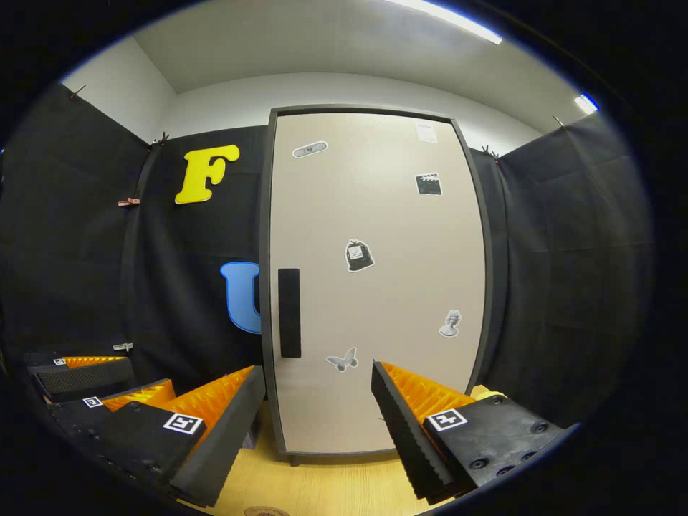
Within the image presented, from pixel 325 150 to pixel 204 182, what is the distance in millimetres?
718

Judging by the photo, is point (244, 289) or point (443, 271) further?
point (244, 289)

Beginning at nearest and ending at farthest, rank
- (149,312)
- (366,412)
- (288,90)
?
(366,412)
(149,312)
(288,90)

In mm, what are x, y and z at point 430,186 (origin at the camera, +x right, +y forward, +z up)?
(140, 332, 127)

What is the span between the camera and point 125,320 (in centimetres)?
59.1

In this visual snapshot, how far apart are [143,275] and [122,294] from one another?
144 mm

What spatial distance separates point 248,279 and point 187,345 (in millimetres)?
425

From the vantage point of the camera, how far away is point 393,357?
0.312 m

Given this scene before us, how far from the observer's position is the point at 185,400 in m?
0.070

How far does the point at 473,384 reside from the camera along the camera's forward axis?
312 millimetres

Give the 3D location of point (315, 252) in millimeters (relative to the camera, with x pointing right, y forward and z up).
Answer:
(-40, 323, 9)

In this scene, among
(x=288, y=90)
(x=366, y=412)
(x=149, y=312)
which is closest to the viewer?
(x=366, y=412)

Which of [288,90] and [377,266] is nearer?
[377,266]

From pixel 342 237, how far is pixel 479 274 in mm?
231

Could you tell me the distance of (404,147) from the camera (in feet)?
1.115

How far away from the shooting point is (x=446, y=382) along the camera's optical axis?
312mm

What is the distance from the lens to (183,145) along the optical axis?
2.565 ft

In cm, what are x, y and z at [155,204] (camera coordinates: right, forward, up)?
(-80.8, 72.7, 27.7)

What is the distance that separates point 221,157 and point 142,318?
87.0 cm

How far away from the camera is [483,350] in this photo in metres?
0.318

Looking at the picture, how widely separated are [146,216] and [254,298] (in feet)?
2.139

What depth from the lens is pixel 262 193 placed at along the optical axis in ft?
1.091

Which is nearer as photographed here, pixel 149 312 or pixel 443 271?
pixel 443 271
